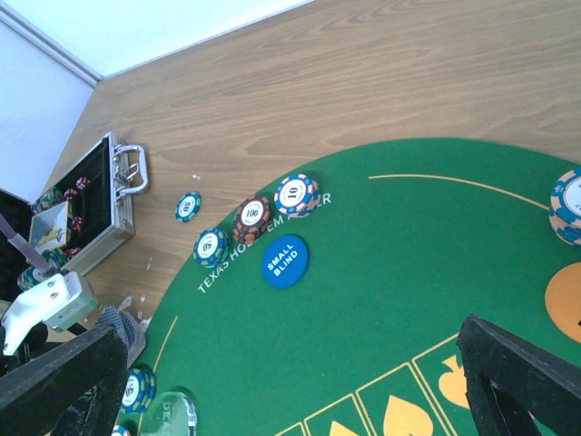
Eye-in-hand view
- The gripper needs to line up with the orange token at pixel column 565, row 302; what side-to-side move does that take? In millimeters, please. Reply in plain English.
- The left/right gap between the gripper fingers and the orange token at pixel column 565, row 302 measures 157 mm to the right.
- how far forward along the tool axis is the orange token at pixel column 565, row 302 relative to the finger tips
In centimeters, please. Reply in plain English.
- Along the tool axis, the orange token at pixel column 565, row 302 sits beyond the tool tip by 8.9 cm.
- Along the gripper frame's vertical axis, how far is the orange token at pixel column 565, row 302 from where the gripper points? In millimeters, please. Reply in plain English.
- In the gripper's own frame, the vertical correction needed to align with the orange token at pixel column 565, row 302 is 60 mm down.
